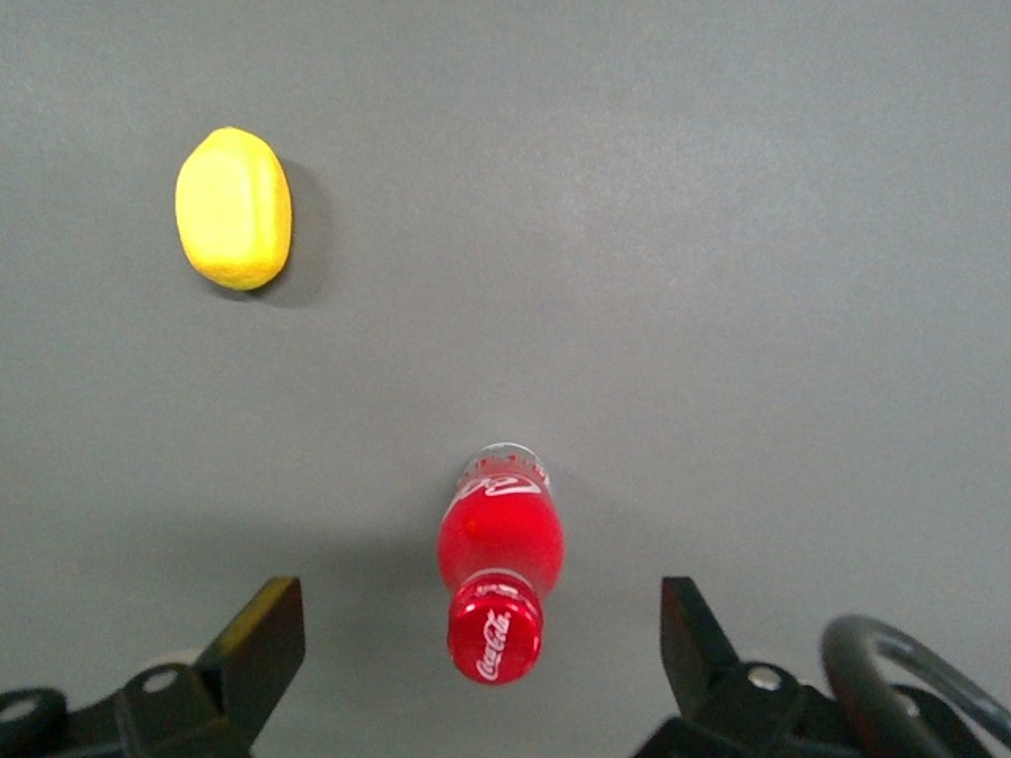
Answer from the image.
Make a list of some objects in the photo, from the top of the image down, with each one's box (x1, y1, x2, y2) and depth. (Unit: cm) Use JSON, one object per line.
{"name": "yellow lemon", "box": [175, 128, 292, 291], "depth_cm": 29.8}
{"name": "red Coca-Cola bottle", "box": [438, 444, 564, 685], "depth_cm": 20.3}

